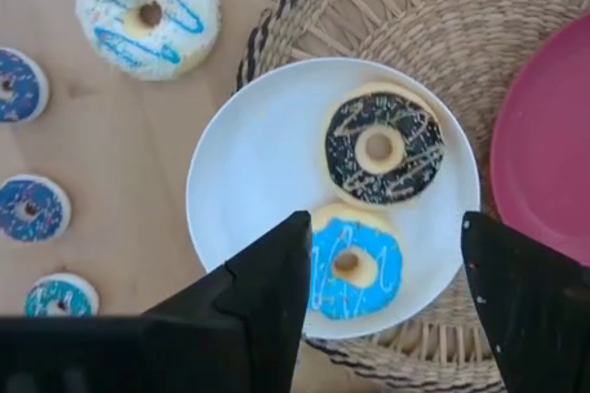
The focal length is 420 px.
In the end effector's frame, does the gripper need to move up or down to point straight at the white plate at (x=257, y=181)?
down
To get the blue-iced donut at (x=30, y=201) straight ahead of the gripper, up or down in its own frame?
down
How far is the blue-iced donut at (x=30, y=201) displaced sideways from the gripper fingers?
left by 8.8 inches
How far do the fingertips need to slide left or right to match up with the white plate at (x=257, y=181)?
left by 2.7 inches
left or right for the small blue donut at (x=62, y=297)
left
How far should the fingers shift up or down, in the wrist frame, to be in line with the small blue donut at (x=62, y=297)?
down by 5.3 inches
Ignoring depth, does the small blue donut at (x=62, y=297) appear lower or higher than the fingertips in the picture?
lower
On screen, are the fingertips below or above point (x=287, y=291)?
above
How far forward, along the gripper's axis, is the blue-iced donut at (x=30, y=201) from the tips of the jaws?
6.2 inches
